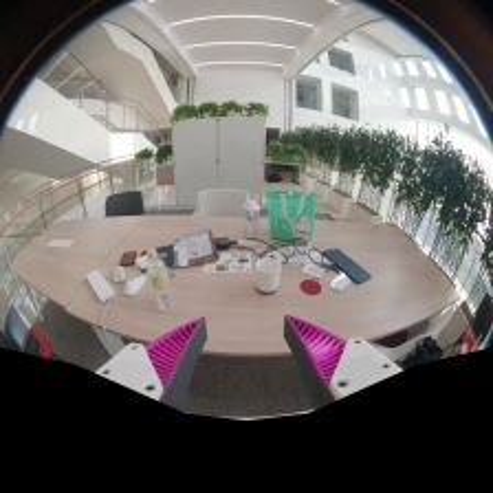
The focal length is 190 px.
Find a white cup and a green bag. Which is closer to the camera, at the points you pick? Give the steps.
White cup: at (267, 271), depth: about 64.1 cm
Green bag: at (291, 214), depth: about 97.5 cm
Depths: 64.1 < 97.5
Answer: white cup
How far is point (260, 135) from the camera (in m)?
2.832
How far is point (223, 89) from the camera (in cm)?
629.2
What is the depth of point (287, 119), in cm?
699.0
